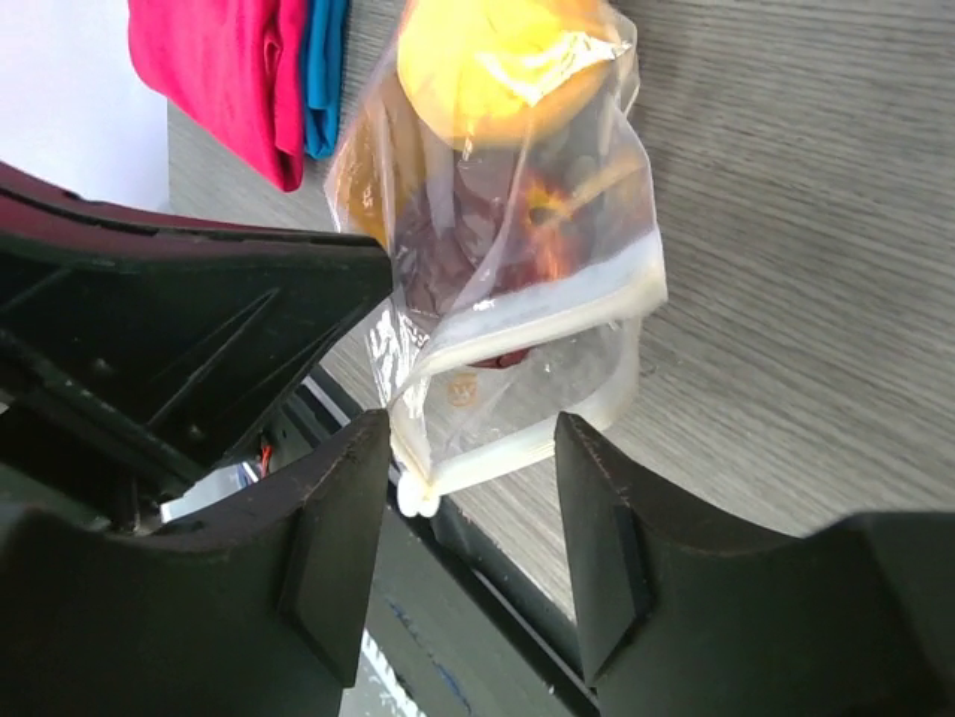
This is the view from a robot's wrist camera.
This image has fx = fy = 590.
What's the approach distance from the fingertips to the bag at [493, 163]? Around 0.066 metres.
